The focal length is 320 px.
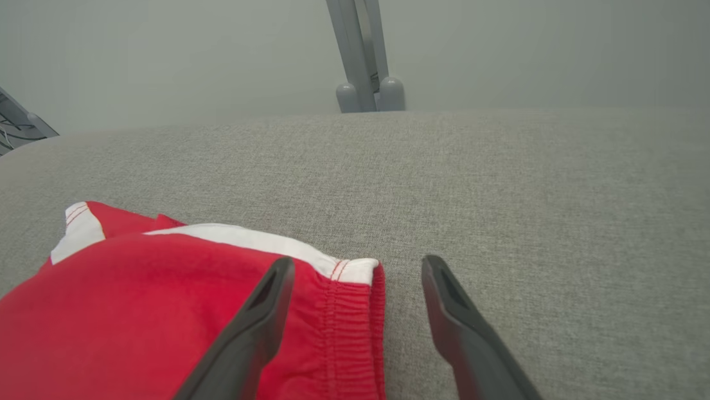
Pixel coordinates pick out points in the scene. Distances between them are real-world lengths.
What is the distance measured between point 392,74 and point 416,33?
0.079m

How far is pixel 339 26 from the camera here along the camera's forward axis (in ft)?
1.585

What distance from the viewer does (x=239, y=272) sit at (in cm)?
13.2

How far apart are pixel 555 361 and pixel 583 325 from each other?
22 mm

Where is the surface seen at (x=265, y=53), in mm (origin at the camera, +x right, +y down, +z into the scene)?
(-152, -250, 545)

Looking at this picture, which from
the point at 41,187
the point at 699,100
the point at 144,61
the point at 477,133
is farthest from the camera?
the point at 144,61

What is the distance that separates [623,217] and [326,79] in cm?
49.1

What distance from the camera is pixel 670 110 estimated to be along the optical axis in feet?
0.709

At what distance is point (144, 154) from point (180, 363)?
270mm

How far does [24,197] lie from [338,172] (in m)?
0.342

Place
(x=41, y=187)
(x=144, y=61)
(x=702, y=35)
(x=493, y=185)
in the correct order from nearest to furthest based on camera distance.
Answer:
(x=493, y=185), (x=41, y=187), (x=702, y=35), (x=144, y=61)

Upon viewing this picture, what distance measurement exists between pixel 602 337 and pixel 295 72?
0.559 m

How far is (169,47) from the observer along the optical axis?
58.4 centimetres

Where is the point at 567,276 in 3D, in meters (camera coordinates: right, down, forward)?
(0.100, 0.036, 0.148)

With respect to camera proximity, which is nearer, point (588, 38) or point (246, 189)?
point (246, 189)

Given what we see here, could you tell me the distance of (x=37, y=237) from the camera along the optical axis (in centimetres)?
25.8

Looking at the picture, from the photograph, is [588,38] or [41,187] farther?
[588,38]

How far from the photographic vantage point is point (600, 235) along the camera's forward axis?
0.523 ft

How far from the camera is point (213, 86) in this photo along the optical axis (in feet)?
2.079

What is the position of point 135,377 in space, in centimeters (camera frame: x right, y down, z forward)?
(-8.3, 6.7, 11.4)

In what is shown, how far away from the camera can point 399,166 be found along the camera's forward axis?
8.78 inches

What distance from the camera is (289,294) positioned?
0.093 metres

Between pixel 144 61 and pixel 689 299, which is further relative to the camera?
pixel 144 61
